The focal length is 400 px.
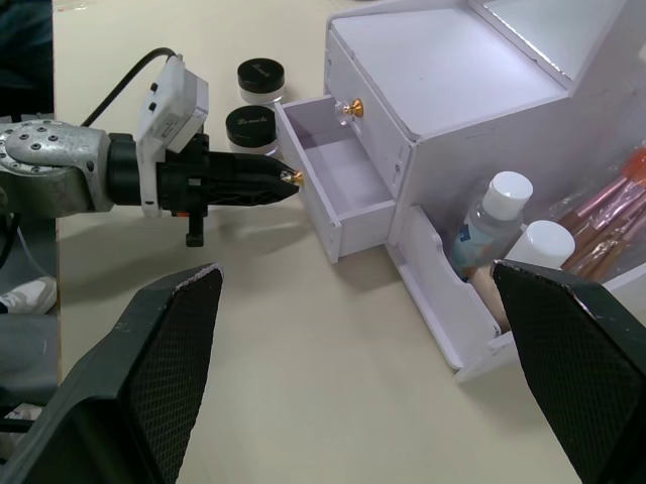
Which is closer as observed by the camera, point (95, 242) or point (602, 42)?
point (602, 42)

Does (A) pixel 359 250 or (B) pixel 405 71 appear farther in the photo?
(A) pixel 359 250

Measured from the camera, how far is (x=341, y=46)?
12.23 inches

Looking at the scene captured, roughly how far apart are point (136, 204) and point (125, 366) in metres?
0.259

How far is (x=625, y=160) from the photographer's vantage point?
0.293m

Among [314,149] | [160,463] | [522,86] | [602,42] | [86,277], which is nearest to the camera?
[160,463]

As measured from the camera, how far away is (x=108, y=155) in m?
0.272

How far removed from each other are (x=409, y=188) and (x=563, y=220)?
0.440 ft

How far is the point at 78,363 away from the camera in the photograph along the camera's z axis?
0.200ft

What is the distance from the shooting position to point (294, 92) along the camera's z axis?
46.3 cm

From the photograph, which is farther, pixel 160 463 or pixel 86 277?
pixel 86 277

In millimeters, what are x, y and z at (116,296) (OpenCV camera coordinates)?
(-160, 45, 304)

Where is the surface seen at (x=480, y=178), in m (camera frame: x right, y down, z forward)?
(0.116, -0.044, 0.289)

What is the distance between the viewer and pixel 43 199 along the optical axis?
258 millimetres

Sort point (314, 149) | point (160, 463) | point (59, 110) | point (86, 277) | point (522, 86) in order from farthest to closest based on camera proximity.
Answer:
point (59, 110) > point (314, 149) > point (86, 277) > point (522, 86) > point (160, 463)

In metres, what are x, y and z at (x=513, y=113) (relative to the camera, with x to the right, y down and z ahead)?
(0.120, -0.079, 0.247)

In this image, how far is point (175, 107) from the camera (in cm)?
23.5

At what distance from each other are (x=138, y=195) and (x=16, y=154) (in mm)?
75

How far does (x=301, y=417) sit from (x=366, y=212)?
0.484ft

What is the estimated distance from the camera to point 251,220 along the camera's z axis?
0.350 meters

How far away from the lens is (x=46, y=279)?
43.26 inches

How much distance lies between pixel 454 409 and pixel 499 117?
0.634 ft

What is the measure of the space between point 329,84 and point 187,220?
176 mm
